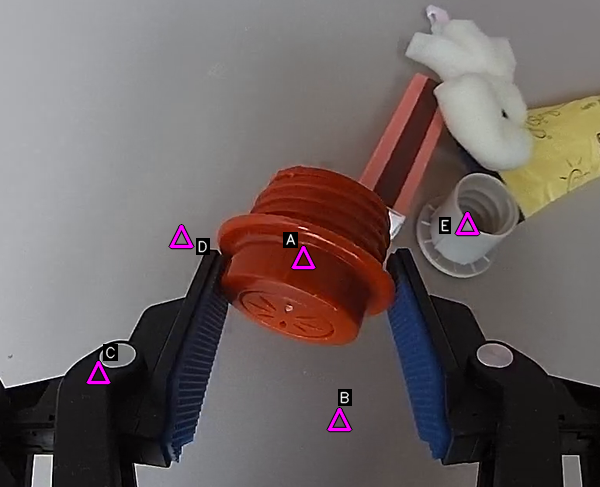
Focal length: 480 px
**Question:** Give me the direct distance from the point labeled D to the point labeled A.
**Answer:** roughly 0.066 metres

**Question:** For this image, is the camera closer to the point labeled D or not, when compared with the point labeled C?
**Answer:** No.

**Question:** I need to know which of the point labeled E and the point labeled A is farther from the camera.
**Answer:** The point labeled E is deeper.

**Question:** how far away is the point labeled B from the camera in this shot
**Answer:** 0.138 metres.

